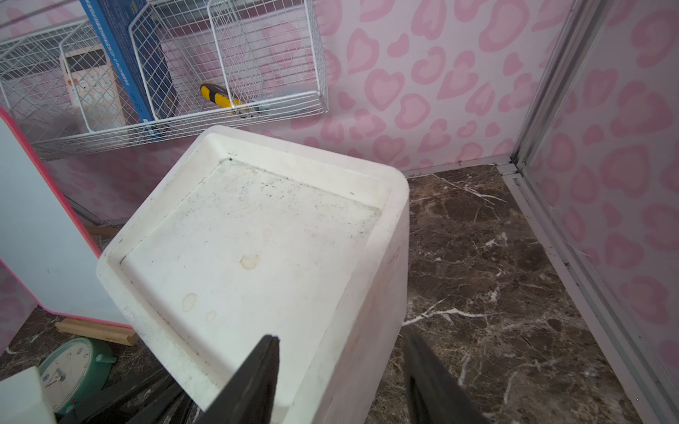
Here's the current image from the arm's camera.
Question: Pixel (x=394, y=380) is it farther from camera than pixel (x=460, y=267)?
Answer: No

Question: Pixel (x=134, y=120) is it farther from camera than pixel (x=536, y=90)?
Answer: No

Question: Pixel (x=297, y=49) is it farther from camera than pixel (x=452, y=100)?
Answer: No

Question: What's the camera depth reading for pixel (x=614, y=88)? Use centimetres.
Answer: 35.0 centimeters

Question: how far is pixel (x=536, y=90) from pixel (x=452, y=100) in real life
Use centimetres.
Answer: 15.5 centimeters

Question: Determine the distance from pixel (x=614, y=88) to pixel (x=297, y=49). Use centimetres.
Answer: 48.9 centimeters

